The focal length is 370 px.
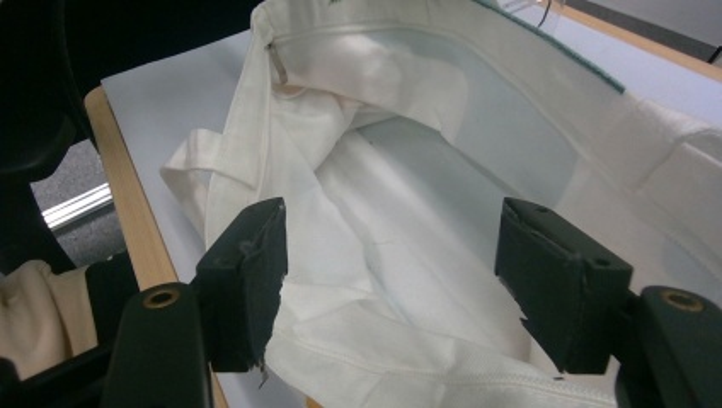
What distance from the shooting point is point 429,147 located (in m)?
0.323

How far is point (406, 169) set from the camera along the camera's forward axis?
0.311 metres

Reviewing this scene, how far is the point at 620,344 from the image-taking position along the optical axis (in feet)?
0.218

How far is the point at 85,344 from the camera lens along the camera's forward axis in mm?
319

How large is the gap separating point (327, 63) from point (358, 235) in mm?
133

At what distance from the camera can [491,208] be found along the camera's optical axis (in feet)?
0.925

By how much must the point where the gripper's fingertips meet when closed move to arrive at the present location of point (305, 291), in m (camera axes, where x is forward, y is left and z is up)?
(0.091, 0.039, -0.042)

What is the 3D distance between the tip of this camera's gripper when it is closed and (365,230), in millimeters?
165

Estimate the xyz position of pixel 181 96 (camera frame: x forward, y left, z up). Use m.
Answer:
(0.402, 0.195, 0.118)

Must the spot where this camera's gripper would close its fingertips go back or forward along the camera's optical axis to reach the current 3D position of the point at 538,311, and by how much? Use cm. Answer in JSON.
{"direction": "back", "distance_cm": 3.4}

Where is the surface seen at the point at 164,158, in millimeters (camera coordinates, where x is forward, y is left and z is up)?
(349, 185, 42)

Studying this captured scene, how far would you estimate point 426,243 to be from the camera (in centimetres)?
26.8

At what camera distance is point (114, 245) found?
1.030m

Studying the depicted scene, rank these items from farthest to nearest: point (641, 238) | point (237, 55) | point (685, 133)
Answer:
point (237, 55) → point (641, 238) → point (685, 133)

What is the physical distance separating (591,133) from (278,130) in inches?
7.69

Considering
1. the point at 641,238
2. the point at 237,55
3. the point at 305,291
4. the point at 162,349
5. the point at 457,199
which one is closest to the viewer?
the point at 162,349

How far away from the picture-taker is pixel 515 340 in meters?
0.223

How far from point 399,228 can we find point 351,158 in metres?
0.082

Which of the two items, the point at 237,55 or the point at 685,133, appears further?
the point at 237,55

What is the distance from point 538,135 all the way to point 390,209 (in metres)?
0.123

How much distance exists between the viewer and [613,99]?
5.83 inches

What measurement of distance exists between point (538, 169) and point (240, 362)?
189mm

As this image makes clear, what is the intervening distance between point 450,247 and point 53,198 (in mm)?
1349

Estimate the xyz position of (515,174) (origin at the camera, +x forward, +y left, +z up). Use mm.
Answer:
(225, -94, 18)

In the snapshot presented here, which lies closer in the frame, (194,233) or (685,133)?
(685,133)

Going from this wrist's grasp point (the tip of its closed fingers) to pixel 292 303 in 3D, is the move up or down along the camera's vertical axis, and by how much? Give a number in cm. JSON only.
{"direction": "down", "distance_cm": 4.7}
